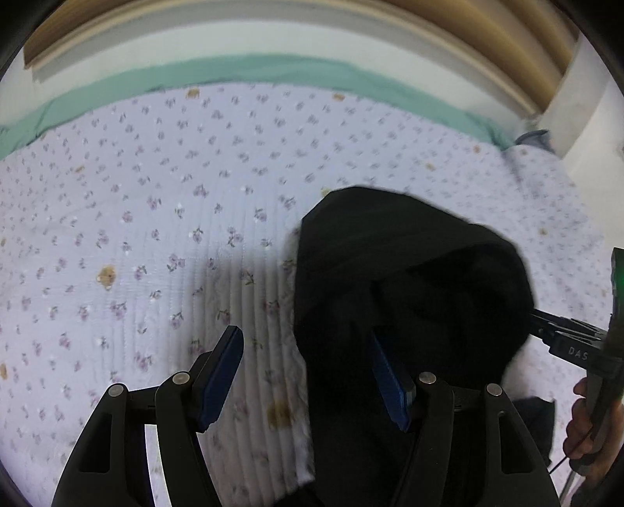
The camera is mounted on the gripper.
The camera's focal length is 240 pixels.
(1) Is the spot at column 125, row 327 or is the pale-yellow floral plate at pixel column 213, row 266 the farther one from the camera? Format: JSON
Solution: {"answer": null}
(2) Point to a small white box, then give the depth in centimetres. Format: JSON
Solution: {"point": null, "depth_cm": null}
(3) How far away from the viewer does the quilt at pixel column 155, row 233 sit in centimetres? Format: JSON
Solution: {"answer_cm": 21.0}
(4) Does the gap between the lens and the spot at column 277, row 469 exceed 40 cm? Format: JSON
Solution: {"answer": false}
(5) Estimate, in the real 3D scene, the distance from the spot at column 494, row 134 to the spot at column 490, row 122. Answer in centimetres. Format: JSON
Solution: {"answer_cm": 4.8}
